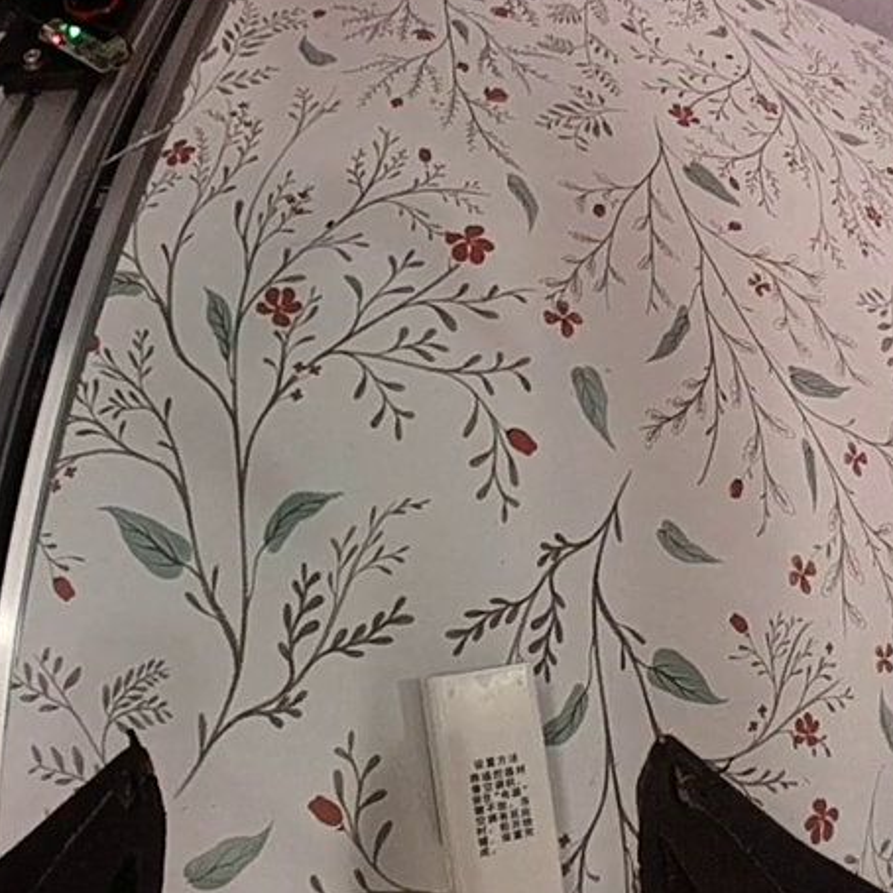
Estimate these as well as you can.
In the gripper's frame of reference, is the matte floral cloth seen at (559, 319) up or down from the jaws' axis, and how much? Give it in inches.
up: 0.9 in

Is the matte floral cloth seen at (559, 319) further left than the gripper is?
no

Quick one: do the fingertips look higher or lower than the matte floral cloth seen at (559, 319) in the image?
lower

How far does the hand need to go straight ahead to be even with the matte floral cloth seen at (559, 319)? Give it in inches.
6.9 in

